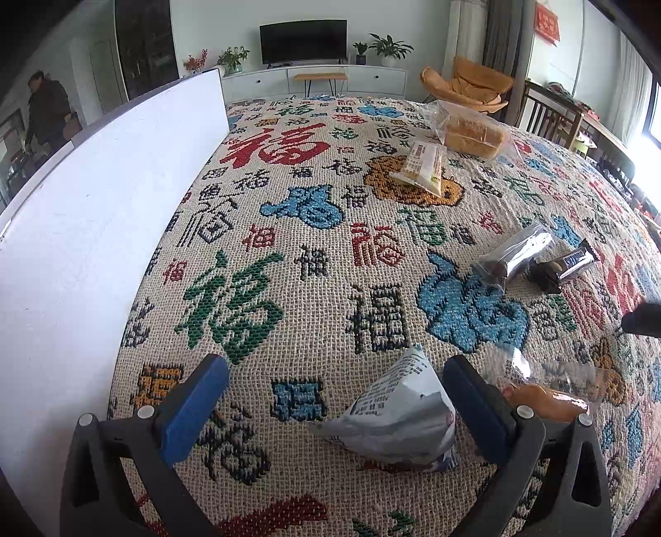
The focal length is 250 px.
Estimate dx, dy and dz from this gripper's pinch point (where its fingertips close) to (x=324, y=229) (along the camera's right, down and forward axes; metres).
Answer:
(-0.006, -0.071, 0.033)

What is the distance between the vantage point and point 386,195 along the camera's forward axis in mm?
187

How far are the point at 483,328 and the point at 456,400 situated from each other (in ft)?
0.180

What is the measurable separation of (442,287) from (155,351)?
0.164 m

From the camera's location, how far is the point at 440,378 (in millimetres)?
105

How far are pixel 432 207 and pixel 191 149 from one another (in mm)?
225

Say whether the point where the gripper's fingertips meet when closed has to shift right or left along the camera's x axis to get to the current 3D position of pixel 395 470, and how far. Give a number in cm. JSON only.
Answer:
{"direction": "right", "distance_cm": 2.5}

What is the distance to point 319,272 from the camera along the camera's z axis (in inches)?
5.60

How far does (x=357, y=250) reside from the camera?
0.501 ft

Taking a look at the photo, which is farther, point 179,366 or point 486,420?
point 179,366

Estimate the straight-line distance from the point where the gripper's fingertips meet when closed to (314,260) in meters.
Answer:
0.052

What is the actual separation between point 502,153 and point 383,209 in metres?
0.262

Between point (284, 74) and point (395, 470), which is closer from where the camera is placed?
point (395, 470)

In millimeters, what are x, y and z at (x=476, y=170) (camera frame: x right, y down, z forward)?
(151, -121, 222)

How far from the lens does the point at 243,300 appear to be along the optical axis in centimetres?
13.1

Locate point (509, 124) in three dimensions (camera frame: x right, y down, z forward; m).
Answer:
(1.643, -1.502, 1.611)

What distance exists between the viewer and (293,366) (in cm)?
11.0

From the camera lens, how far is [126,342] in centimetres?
11.2

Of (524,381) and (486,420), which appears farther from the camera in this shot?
(524,381)

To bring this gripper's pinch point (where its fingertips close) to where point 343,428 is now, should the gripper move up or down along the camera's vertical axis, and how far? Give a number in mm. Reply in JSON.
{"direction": "down", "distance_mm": 18}

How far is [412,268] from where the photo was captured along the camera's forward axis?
144mm

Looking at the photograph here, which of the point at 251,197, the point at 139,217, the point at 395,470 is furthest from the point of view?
the point at 251,197

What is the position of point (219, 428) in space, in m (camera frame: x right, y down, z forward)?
(-0.050, 0.064, 0.091)

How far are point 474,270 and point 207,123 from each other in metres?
0.292

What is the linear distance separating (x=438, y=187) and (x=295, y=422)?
0.613 ft

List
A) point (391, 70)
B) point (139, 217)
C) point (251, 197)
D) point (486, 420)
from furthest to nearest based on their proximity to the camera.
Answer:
point (391, 70), point (251, 197), point (139, 217), point (486, 420)

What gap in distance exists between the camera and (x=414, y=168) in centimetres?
18.5
